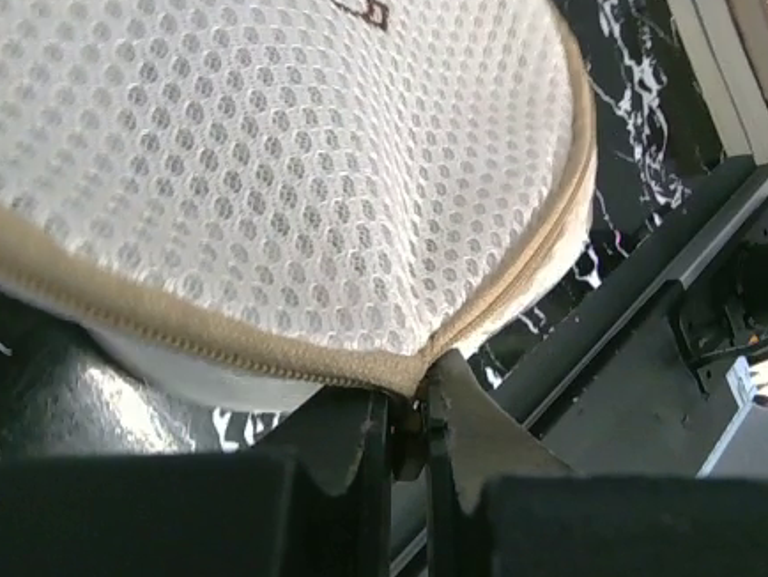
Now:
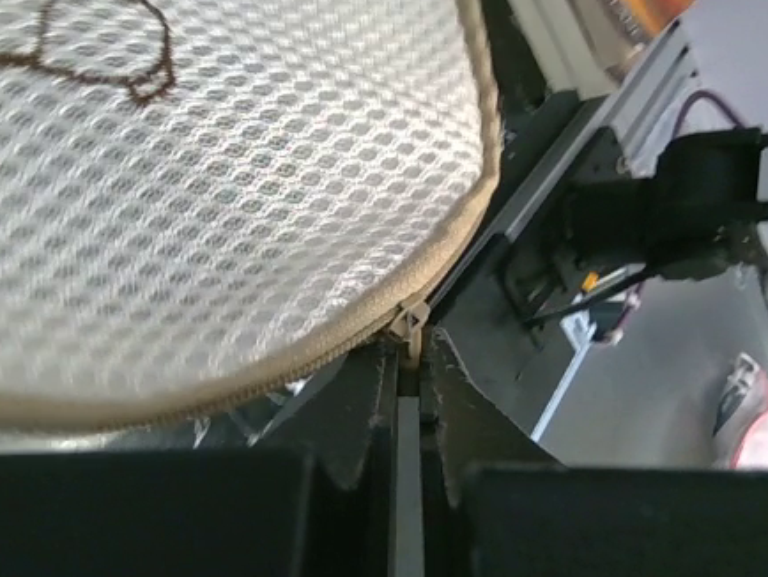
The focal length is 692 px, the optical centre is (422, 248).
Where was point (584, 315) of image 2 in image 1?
[748, 374]
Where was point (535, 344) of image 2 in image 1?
[702, 391]
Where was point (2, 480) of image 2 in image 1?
on the gripper
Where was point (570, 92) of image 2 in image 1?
[746, 157]
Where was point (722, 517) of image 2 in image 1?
on the gripper
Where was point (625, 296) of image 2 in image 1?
out of view
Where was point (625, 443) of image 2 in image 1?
out of view
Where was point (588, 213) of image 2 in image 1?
[762, 269]
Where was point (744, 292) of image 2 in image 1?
out of view
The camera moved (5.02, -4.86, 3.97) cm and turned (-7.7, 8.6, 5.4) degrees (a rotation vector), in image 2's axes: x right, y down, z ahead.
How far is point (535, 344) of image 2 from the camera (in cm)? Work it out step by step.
Match in image 1: (702, 391)
Lens distortion: small
Without the rotation = (702, 391) rotated by (7.7, -8.6, -5.4) degrees = (591, 271)
Parallax in y = 271 - 344 = -73 px
Pixels from centre = 271 - 248 = 23 px
Depth = (focal length · move down - pixels from centre · move ahead) / parallax = (692 · (-4.86) - 23 · 3.97) / (-73) = (-3363.12 - 91.31) / (-73) = -3454.43 / (-73) = 47.3 cm
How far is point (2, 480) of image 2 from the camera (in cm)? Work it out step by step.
Match in image 1: it moves with the camera, so can't triangulate
Depth ≈ 3.4 cm
